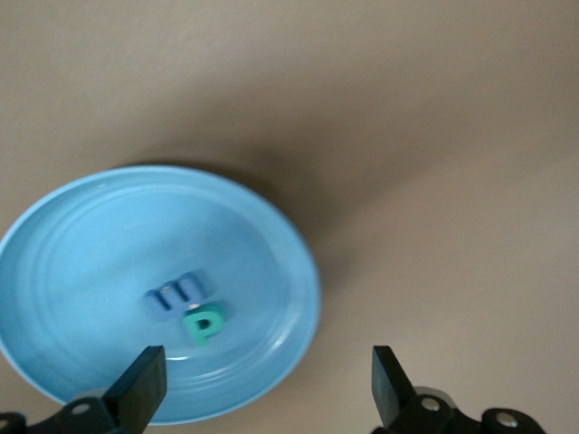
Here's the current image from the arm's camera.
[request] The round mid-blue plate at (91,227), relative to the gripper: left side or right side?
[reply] Left
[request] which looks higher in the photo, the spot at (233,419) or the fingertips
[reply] The fingertips
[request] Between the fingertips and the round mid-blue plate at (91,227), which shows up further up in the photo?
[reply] The round mid-blue plate at (91,227)
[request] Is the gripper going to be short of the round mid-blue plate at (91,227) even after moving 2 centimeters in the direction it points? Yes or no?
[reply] Yes
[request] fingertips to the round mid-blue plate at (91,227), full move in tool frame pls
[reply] Left by 11.1 centimeters, up by 5.4 centimeters and forward by 5.1 centimeters
